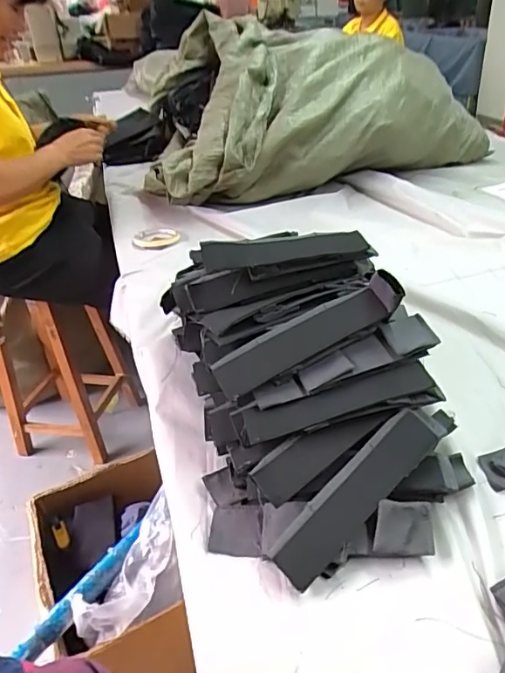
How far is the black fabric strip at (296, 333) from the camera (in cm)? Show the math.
Edges: (218, 385), (400, 285)
Physical size ≈ 20.7 cm
Apparent size = √((400 − 218)² + (385 − 285)²) = 208 px
Focal length ≈ 520 px
Depth = focal length × physical size ÷ apparent size = 520 × 20.7 ÷ 208 = 51.8 cm
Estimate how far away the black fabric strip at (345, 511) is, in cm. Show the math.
Edges: (426, 414), (283, 573)
Physical size ≈ 19.3 cm
Apparent size = √((426 − 283)² + (573 − 414)²) = 214 px
Depth = focal length × physical size ÷ apparent size = 520 × 19.3 ÷ 214 = 46.9 cm
